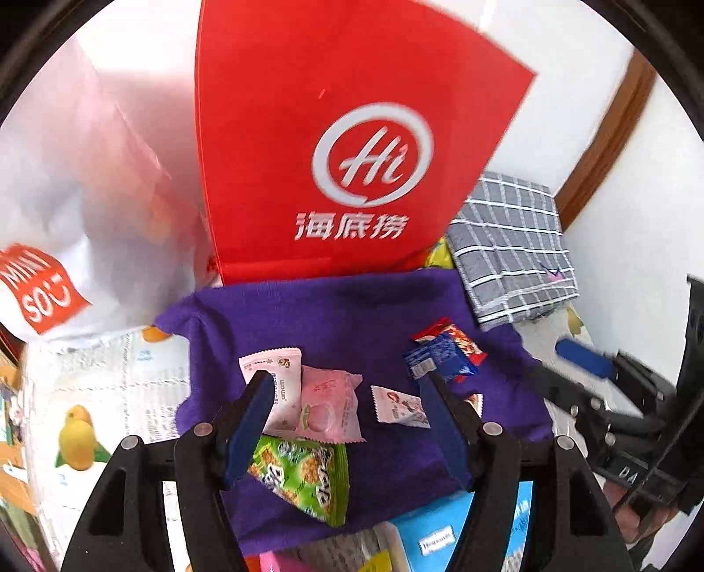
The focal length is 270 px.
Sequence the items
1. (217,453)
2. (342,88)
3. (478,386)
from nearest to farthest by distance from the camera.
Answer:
(217,453)
(342,88)
(478,386)

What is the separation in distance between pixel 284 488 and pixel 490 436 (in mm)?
132

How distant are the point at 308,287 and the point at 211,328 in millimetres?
92

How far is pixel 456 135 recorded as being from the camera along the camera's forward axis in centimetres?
15.4

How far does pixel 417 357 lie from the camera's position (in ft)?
0.81

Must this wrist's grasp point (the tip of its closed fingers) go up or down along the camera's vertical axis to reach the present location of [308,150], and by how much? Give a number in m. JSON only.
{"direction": "up", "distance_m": 0.128}

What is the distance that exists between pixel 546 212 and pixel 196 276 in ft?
1.86

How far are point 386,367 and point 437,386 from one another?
0.15 m

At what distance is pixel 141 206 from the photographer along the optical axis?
13.6cm

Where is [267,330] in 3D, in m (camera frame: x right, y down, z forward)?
(-0.071, 0.022, 0.233)

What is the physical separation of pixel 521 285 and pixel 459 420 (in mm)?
288

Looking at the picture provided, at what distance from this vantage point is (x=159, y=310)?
195 mm

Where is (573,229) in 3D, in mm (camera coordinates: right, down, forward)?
(556, -186, 470)

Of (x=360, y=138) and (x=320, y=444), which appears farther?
(x=320, y=444)

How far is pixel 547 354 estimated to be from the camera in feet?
1.05

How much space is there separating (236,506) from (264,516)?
0.02 metres

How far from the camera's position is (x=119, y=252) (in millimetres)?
127

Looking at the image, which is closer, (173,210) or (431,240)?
(173,210)

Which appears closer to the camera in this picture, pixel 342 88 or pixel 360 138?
pixel 342 88

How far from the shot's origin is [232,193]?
15.3cm

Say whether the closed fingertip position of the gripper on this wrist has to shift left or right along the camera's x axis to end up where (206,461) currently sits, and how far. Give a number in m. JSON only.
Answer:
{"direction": "left", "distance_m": 0.040}

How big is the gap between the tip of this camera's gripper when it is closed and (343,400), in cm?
7.7

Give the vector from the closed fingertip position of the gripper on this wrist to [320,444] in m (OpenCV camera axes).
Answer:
(-0.019, 0.063, 0.042)

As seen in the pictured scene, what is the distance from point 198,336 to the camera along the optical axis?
190mm

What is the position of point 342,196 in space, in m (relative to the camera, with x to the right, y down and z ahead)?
(-0.004, -0.079, 0.183)

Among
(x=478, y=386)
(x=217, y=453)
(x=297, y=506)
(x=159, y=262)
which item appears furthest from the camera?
(x=478, y=386)

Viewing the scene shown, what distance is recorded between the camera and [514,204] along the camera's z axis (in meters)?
0.36
